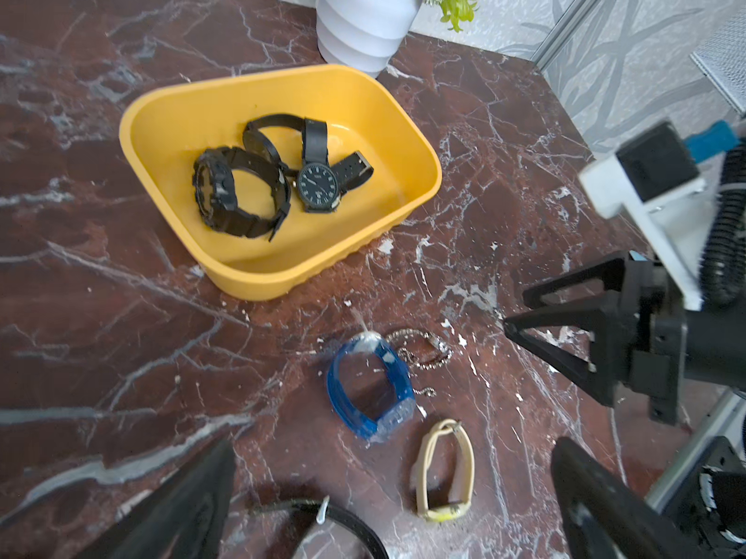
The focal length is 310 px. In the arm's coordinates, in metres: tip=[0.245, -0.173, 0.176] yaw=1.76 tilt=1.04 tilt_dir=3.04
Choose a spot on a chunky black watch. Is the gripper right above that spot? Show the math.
Chunky black watch: at (230, 193)
Where the gripper would land: (296, 460)
Offset right in the picture ≈ -0.082 m
Offset up in the picture ≈ 0.165 m
Picture right, in the arm's axes = (cos(yaw), sin(yaw)) = (cos(1.76), sin(1.76)) = (-0.188, 0.982)
Picture up, in the arm's axes = (-sin(yaw), cos(yaw)) = (-0.982, -0.188)
Move = offset right * picture right + offset up * picture up = -0.082 * (-0.188, 0.982) + 0.165 * (-0.982, -0.188) = (-0.147, -0.112) m
Target = tip + move = (0.245, -0.173) + (-0.147, -0.112) = (0.098, -0.285) m
Length of the move = sqrt((-0.147)^2 + (-0.112)^2) = 0.185 m
Lined up (within 0.02 m)? 0.185 >= 0.02, so no
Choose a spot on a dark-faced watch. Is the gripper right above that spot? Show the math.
Dark-faced watch: at (317, 183)
Where the gripper would land: (296, 460)
Offset right in the picture ≈ -0.018 m, ignoring height (the point only appears right of the landing spot because of the viewpoint)
Offset up in the picture ≈ 0.215 m
Picture right, in the arm's axes = (cos(yaw), sin(yaw)) = (cos(1.76), sin(1.76)) = (-0.188, 0.982)
Picture up, in the arm's axes = (-sin(yaw), cos(yaw)) = (-0.982, -0.188)
Move = offset right * picture right + offset up * picture up = -0.018 * (-0.188, 0.982) + 0.215 * (-0.982, -0.188) = (-0.208, -0.058) m
Target = tip + move = (0.245, -0.173) + (-0.208, -0.058) = (0.037, -0.231) m
Length of the move = sqrt((-0.208)^2 + (-0.058)^2) = 0.216 m
Lined up (within 0.02 m)? 0.216 >= 0.02, so no
